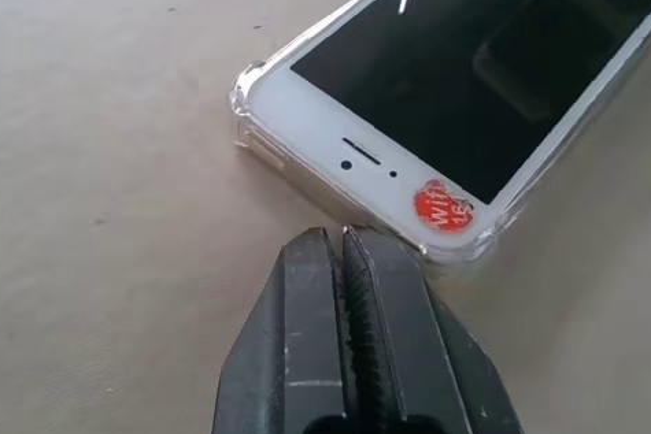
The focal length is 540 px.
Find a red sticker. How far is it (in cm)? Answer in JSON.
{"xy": [446, 212], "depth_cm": 9.9}
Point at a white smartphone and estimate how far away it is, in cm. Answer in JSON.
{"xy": [376, 85], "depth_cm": 11.3}
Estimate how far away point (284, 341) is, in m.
0.065
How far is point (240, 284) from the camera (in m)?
0.098
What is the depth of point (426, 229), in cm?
9.7
